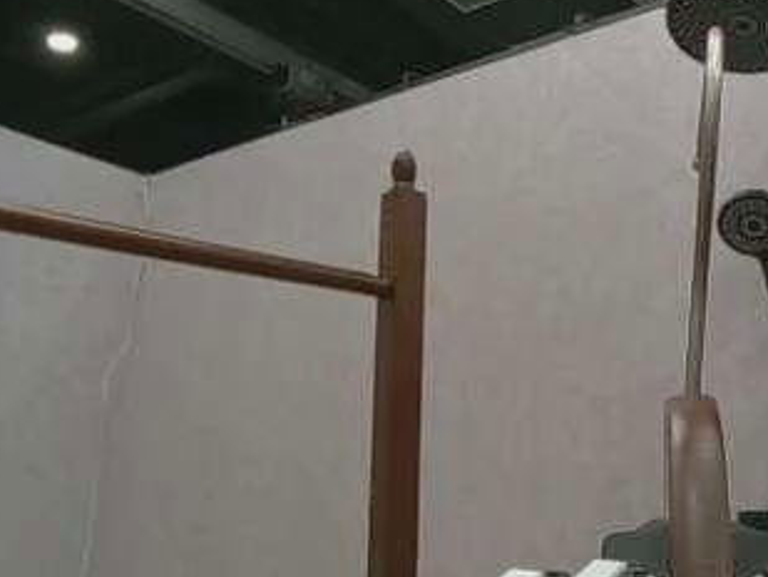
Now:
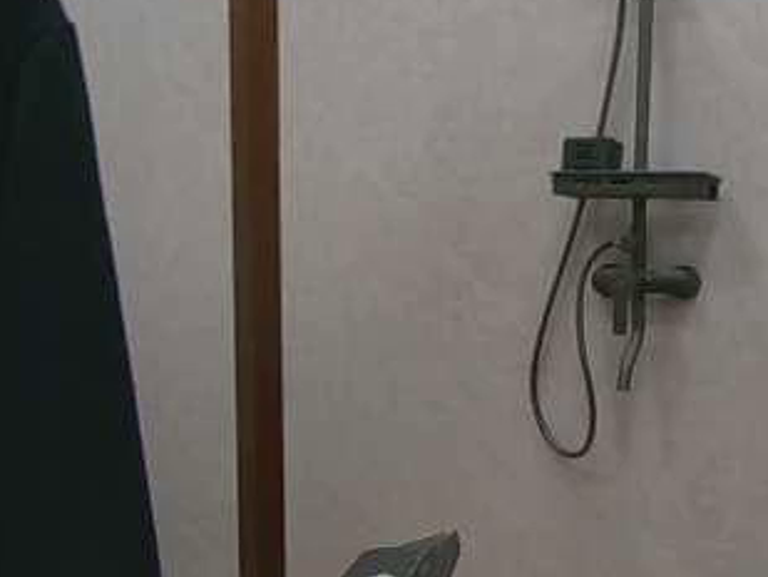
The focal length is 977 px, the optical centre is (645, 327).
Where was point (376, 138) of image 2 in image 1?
[548, 510]
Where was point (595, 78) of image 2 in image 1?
out of view
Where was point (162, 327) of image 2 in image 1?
out of view
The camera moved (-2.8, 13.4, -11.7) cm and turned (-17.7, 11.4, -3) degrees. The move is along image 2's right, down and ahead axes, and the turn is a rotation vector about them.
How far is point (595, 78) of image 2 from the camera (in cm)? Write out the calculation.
In image 1: out of view, so can't triangulate
Depth ≈ 177.4 cm
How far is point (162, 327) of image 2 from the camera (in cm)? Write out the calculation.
In image 1: out of view, so can't triangulate
Depth ≈ 215.3 cm
